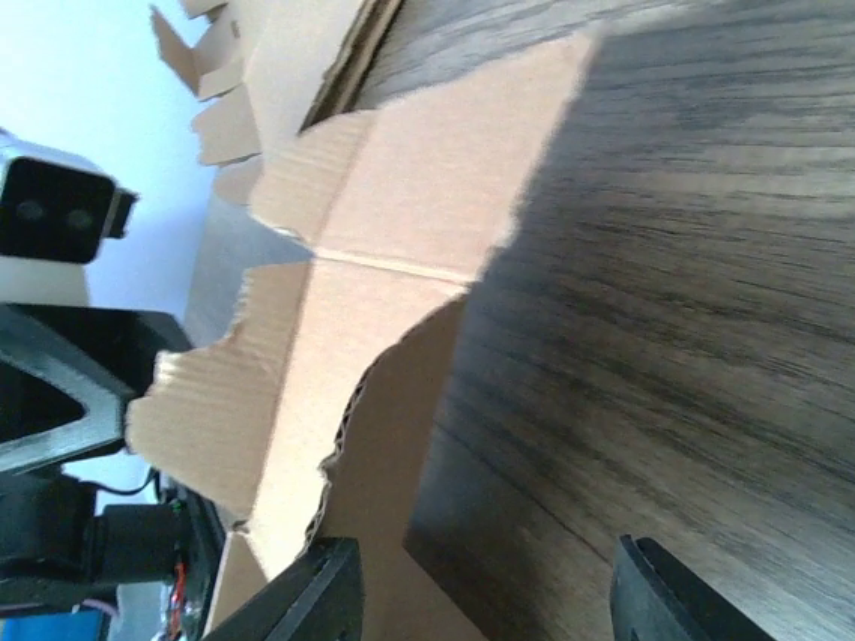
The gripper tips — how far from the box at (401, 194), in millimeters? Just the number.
107
